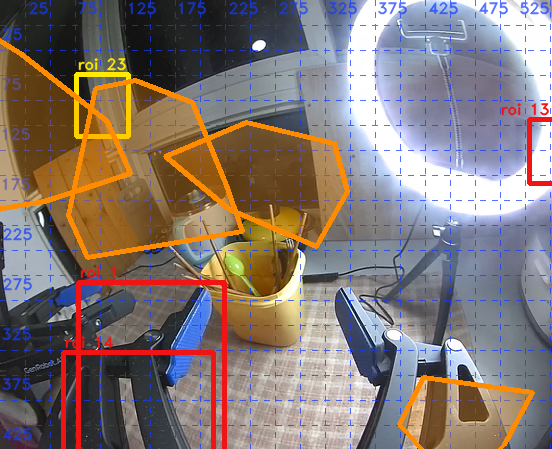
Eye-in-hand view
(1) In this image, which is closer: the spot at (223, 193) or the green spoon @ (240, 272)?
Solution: the green spoon @ (240, 272)
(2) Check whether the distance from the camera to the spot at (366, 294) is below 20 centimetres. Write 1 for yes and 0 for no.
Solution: 0
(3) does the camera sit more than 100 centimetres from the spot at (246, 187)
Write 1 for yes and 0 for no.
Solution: 0
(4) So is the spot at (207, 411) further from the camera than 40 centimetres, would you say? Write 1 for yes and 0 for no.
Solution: 0
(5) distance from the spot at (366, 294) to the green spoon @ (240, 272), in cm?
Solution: 23.4 centimetres
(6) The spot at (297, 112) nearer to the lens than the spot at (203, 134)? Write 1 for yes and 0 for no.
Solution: 1
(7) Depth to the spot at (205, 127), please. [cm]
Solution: 55.6 centimetres
